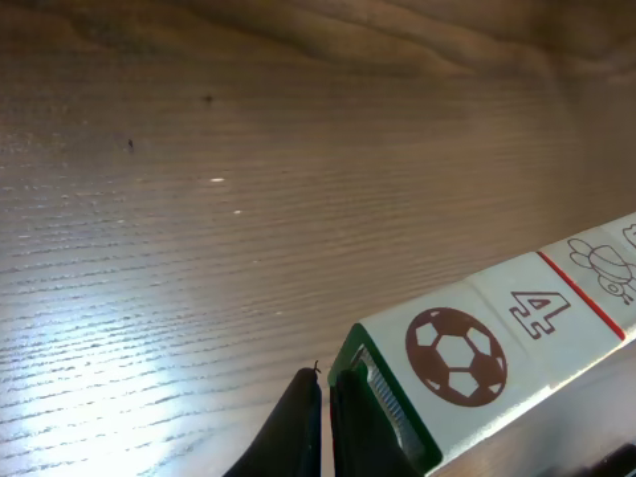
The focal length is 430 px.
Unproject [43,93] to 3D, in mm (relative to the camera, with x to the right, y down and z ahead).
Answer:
(-102, -54, 161)

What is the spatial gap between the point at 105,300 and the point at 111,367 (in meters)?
0.032

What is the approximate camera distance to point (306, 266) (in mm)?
229

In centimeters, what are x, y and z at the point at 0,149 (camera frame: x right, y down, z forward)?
(-11.6, -3.3, 15.8)

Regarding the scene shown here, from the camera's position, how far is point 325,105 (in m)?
0.215

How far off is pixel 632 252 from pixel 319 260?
14.3 centimetres

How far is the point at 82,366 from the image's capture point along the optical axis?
0.611 ft

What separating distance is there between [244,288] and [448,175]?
14.2 cm

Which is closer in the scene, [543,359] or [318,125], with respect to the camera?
[543,359]

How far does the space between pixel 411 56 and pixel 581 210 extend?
0.206 metres

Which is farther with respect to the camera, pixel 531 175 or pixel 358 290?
pixel 531 175

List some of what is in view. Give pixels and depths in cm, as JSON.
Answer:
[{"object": "blocks", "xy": [524, 325], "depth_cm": 9.3}]

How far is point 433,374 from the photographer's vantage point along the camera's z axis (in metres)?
0.080

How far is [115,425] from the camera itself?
7.80 inches

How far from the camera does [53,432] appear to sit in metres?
0.186

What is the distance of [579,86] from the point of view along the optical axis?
12.08 inches

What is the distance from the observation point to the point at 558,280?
0.106m
